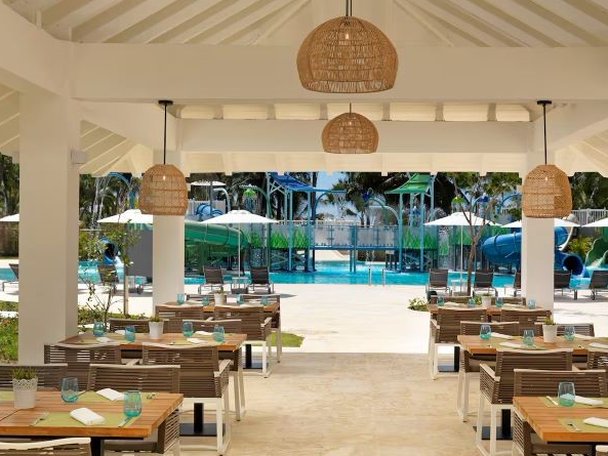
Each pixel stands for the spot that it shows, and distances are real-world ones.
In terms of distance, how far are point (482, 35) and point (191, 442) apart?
259 inches

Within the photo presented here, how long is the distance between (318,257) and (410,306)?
31.7 m

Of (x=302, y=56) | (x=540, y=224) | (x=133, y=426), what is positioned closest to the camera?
(x=133, y=426)

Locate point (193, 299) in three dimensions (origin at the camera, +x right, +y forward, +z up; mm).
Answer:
(-1586, 12324, -1032)

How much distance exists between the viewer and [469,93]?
29.5ft

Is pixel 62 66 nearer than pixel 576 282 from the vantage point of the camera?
Yes

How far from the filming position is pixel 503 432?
7.20 metres

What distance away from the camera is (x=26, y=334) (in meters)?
8.99

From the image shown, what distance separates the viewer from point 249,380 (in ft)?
33.2

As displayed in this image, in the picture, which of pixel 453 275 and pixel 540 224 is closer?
pixel 540 224

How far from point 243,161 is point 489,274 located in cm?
825

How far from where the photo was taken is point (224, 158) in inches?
649

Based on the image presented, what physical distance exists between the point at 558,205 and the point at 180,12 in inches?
183

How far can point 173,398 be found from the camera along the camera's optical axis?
500cm

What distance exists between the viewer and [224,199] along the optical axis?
44710 mm

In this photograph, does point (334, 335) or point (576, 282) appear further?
point (576, 282)

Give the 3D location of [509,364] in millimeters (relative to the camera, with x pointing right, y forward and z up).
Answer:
(1559, 6389, -1037)

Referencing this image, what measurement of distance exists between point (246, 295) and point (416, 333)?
379 centimetres

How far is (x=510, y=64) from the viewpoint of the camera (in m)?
8.92

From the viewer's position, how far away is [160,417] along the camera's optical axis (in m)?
4.48

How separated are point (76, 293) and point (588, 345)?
17.3 feet

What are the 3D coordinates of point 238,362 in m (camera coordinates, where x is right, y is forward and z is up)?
(-0.61, 8.02, -1.26)

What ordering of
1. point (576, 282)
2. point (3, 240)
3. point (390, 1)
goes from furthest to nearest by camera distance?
point (3, 240) → point (576, 282) → point (390, 1)
